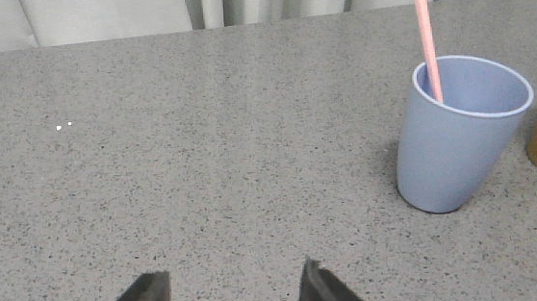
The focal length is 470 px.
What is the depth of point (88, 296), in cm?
33.3
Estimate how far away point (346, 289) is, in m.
0.102
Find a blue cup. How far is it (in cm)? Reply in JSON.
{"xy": [453, 140], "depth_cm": 31.9}
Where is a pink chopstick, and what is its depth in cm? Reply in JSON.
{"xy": [421, 1], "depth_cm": 32.8}
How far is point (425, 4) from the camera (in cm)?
33.1
